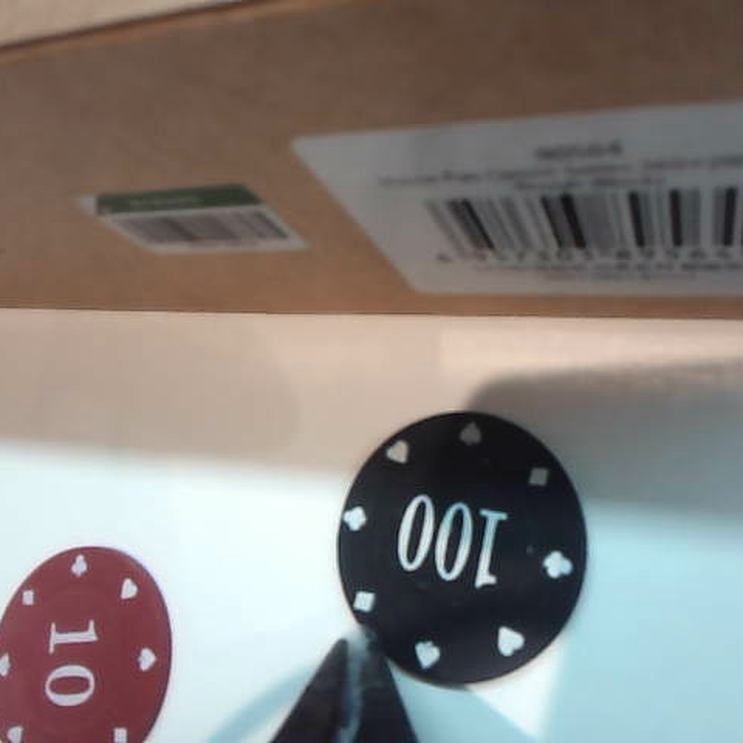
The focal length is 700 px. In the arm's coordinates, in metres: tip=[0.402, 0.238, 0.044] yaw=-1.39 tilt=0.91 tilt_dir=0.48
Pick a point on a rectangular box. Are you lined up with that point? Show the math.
Rectangular box: at (415, 155)
Where the gripper would land, going straight down: (395, 638)
Gap right in the picture ≈ 0.020 m
Gap up in the picture ≈ 0.050 m
Picture right, in the arm's axes = (cos(yaw), sin(yaw)) = (cos(-1.39), sin(-1.39)) = (0.180, -0.984)
Picture up, in the arm's axes = (-sin(yaw), cos(yaw)) = (0.984, 0.180)
Move = gap right × picture right + gap up × picture up = 0.020 × (0.180, -0.984) + 0.050 × (0.984, 0.180) = (0.053, -0.011) m
New position = tip + move = (0.402, 0.238) + (0.053, -0.011) = (0.455, 0.227) m
Distance to move = √(0.053² + (-0.011)²) = 0.054 m
Lined up (within 0.02 m)? 0.054 ≥ 0.02, so no
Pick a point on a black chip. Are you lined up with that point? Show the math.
Black chip: at (460, 544)
Where the gripper would land, going straight down: (395, 638)
Gap right in the picture ≈ 0.010 m
Gap up in the picture ≈ 0.013 m
Picture right, in the arm's axes = (cos(yaw), sin(yaw)) = (cos(-1.39), sin(-1.39)) = (0.180, -0.984)
Picture up, in the arm's axes = (-sin(yaw), cos(yaw)) = (0.984, 0.180)
Move = gap right × picture right + gap up × picture up = 0.010 × (0.180, -0.984) + 0.013 × (0.984, 0.180) = (0.015, -0.007) m
New position = tip + move = (0.402, 0.238) + (0.015, -0.007) = (0.417, 0.231) m
Distance to move = √(0.015² + (-0.007)²) = 0.017 m
Lined up (within 0.02 m)? 0.017 < 0.02, so yes
